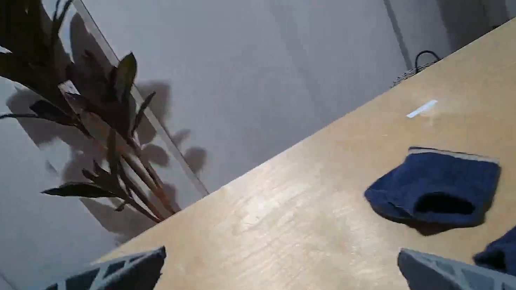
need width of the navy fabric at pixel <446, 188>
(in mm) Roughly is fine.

108

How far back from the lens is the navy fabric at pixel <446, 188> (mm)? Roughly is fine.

256

